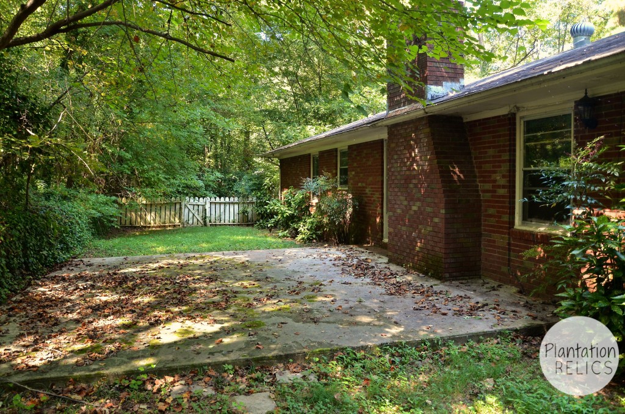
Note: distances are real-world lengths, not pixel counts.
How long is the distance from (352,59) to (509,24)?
182 cm

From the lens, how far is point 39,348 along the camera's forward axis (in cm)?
415

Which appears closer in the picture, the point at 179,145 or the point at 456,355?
the point at 456,355

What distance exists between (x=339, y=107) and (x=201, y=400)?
67.6ft

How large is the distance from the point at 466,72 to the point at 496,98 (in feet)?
81.6

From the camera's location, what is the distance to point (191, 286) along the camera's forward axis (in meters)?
6.83

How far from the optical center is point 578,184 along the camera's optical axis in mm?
4797

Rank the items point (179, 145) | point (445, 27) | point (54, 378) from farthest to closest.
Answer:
1. point (179, 145)
2. point (445, 27)
3. point (54, 378)

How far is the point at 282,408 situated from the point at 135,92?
11325 mm

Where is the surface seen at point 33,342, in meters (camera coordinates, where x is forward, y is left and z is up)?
(4.31, 2.89, -1.41)

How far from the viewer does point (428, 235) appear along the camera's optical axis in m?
7.40

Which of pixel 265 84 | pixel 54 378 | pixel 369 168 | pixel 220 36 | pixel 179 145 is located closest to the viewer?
pixel 54 378

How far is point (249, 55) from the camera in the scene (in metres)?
7.54

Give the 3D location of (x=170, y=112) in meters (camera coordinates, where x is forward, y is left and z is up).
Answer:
(12.62, 4.31, 2.88)

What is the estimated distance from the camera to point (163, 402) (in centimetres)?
326

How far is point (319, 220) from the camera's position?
12438 millimetres

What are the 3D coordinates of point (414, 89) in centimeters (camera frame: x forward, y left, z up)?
(786, -193, 222)

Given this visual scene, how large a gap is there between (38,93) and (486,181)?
317 inches

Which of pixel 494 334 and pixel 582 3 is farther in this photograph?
pixel 582 3

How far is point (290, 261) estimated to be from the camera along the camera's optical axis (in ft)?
29.9

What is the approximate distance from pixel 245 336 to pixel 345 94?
2.74 m

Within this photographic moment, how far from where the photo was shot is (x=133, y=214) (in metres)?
17.5

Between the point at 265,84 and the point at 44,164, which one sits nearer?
the point at 44,164
